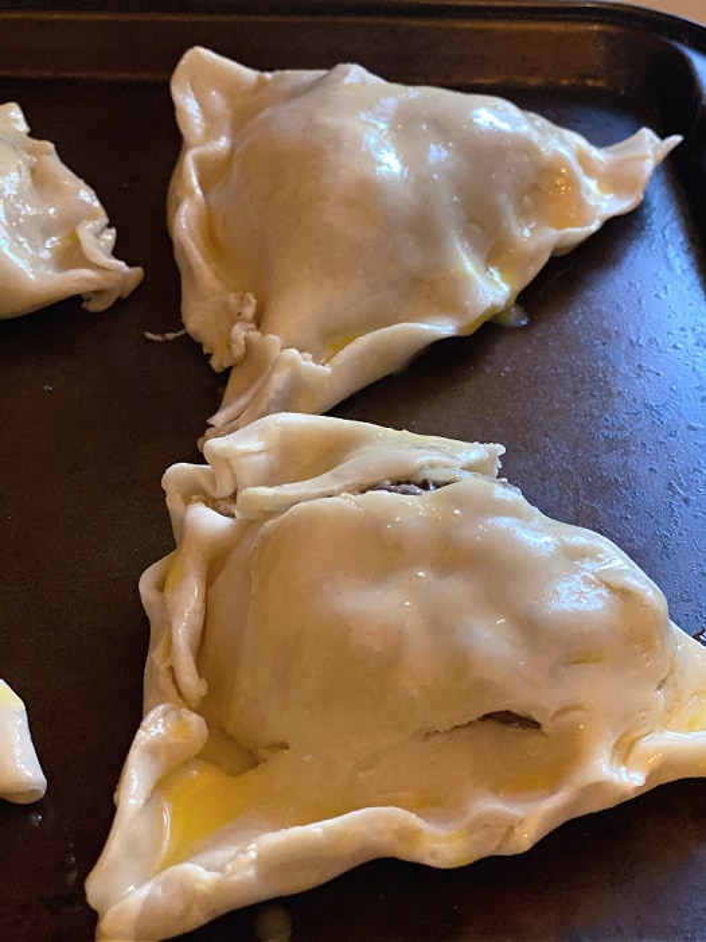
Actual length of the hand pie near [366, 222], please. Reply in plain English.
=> Estimated 130 mm.
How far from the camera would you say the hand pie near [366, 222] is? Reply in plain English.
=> It's about 400 mm away.
